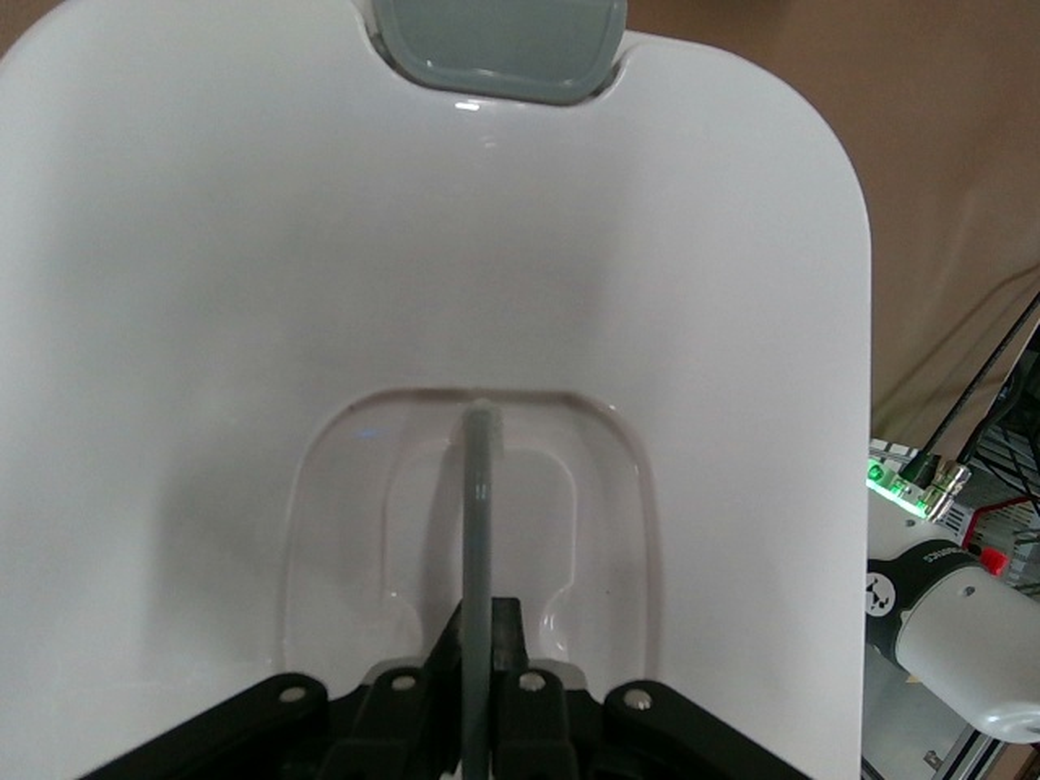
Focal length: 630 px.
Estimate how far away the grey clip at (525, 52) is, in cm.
17.2
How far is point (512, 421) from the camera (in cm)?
19.3
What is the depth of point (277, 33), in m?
0.161
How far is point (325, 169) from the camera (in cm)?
17.1
